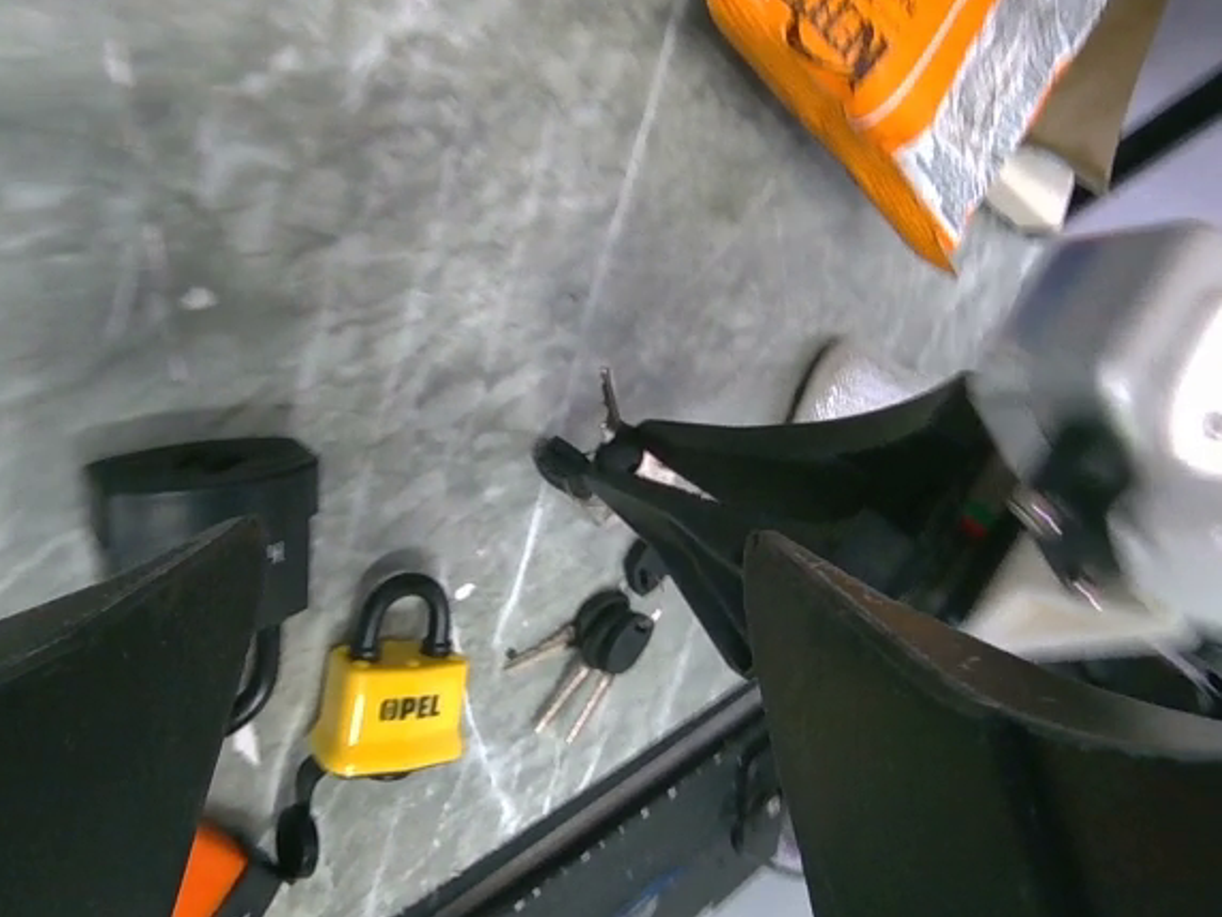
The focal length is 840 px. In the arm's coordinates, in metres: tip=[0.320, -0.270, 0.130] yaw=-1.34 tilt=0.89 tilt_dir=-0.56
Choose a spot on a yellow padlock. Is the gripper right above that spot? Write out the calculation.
Yellow padlock: pixel (394, 700)
Going straight down, the gripper lands at: (240, 411)
Gap right in the image ~ 0.032 m
Gap up in the image ~ -0.096 m
Image right, in the arm's axes = (cos(yaw), sin(yaw)) = (cos(-1.34), sin(-1.34)) = (0.229, -0.973)
Image up, in the arm's axes = (-sin(yaw), cos(yaw)) = (0.973, 0.229)
Move = gap right * image right + gap up * image up = 0.032 * (0.229, -0.973) + (-0.096) * (0.973, 0.229) = (-0.086, -0.053) m
Target = tip + move = (0.320, -0.270) + (-0.086, -0.053) = (0.234, -0.323) m
Length of the move = sqrt((-0.086)**2 + (-0.053)**2) = 0.101 m
Lined up (within 0.02 m)? 0.101 >= 0.02, so no
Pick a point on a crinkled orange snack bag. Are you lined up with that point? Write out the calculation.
Crinkled orange snack bag: pixel (859, 20)
Going straight down, the gripper lands at: (240, 411)
Gap right in the image ~ 0.193 m
Gap up in the image ~ 0.115 m
Image right, in the arm's axes = (cos(yaw), sin(yaw)) = (cos(-1.34), sin(-1.34)) = (0.229, -0.973)
Image up, in the arm's axes = (-sin(yaw), cos(yaw)) = (0.973, 0.229)
Move = gap right * image right + gap up * image up = 0.193 * (0.229, -0.973) + 0.115 * (0.973, 0.229) = (0.156, -0.161) m
Target = tip + move = (0.320, -0.270) + (0.156, -0.161) = (0.476, -0.431) m
Length of the move = sqrt(0.156**2 + (-0.161)**2) = 0.224 m
Lined up (within 0.02 m)? 0.224 >= 0.02, so no
